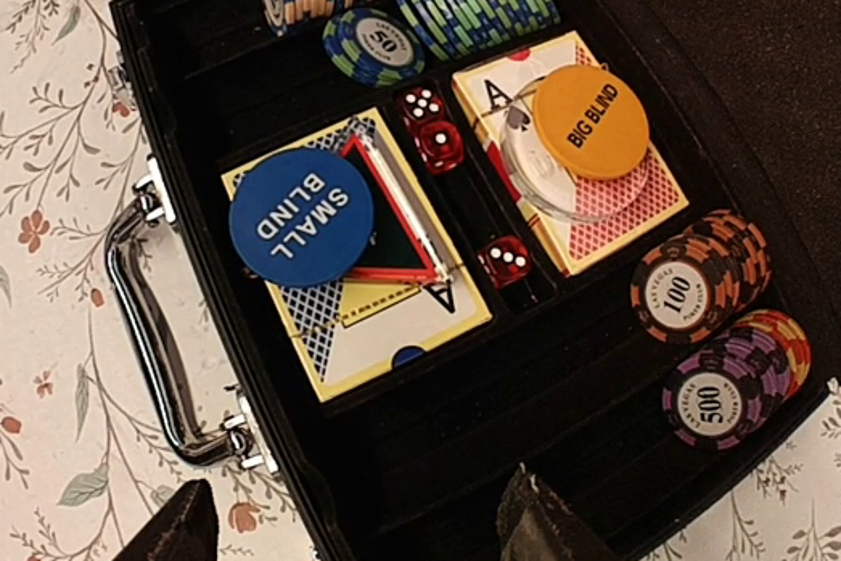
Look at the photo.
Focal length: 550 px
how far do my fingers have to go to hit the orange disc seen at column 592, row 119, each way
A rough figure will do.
3 in right, 2 in up and 5 in forward.
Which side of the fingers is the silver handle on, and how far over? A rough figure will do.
Best guess: 2 in left.
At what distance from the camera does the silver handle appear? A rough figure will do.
Roughly 7 in from the viewpoint.
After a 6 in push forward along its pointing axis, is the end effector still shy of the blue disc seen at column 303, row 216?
No.
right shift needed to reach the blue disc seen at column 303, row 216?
No.
